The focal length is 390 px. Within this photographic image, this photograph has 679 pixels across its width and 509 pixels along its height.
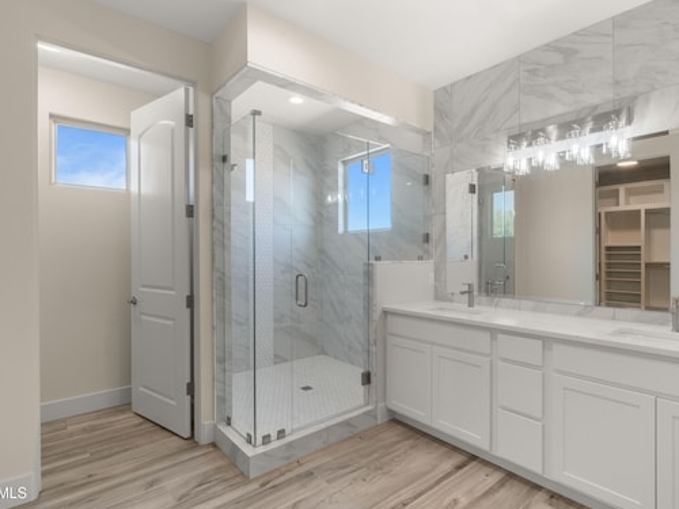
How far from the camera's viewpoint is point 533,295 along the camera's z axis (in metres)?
2.66

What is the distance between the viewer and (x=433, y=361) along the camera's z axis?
2587mm

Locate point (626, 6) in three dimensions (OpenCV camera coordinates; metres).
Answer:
(1.69, -1.46, 2.14)

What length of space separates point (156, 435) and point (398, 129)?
307 cm

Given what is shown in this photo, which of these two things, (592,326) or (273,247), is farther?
(273,247)

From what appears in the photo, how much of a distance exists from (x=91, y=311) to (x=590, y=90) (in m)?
4.03

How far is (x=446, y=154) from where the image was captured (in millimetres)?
3235

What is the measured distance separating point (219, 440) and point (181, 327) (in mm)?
789

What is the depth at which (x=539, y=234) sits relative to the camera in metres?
2.62

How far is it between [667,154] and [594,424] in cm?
154

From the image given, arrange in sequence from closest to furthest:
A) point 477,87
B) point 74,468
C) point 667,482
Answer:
point 667,482
point 74,468
point 477,87

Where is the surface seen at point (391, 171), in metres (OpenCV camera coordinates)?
(0.48, -0.74, 3.45)

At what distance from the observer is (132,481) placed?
7.59ft

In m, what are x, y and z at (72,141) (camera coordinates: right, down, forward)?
(-2.15, -0.92, 3.36)

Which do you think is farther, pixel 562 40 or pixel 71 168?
pixel 71 168

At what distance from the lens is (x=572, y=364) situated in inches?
73.6

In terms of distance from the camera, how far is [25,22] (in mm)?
2190

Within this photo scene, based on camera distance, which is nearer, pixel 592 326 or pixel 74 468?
pixel 592 326

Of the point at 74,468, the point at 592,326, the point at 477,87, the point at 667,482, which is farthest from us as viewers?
the point at 477,87

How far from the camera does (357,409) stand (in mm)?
2895

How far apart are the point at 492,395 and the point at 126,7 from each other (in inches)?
124

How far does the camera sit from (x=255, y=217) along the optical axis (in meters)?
2.55

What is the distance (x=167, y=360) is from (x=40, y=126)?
2026 mm
